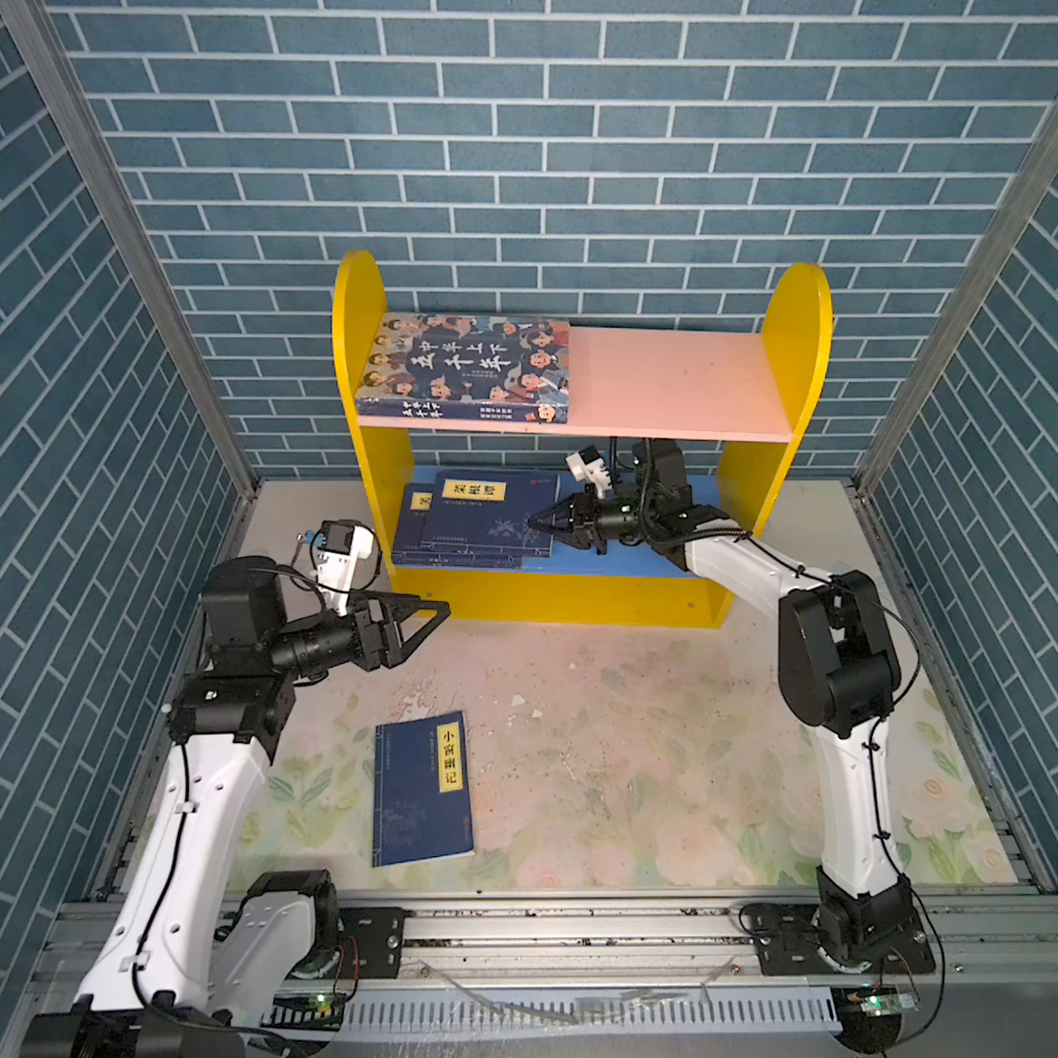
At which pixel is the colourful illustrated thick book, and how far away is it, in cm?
(438, 367), 75.9 cm
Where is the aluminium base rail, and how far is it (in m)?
(416, 964), 0.737 m
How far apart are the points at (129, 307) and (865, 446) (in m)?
1.26
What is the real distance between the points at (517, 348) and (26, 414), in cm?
56.2
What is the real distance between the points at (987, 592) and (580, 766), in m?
0.64
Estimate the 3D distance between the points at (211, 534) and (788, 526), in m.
1.05
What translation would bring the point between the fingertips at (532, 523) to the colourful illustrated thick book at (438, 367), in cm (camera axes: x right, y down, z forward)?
-10.9, -17.8, -16.6
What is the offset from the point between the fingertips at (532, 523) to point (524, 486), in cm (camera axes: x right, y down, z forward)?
-1.2, -5.5, 2.5
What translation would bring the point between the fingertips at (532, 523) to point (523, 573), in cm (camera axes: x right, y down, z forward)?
-1.3, 7.2, 0.8
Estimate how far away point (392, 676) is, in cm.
97.9
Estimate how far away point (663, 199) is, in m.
0.89
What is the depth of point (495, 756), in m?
0.90
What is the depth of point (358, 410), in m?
0.73
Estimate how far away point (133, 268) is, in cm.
93.2
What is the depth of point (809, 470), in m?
1.28
